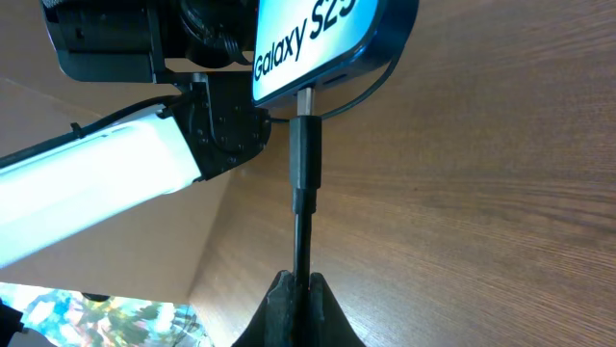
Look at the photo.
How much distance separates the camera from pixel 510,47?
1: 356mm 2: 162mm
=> 1
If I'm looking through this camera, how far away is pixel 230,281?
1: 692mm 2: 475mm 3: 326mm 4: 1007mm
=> 1
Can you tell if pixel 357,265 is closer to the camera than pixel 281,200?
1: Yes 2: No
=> 1
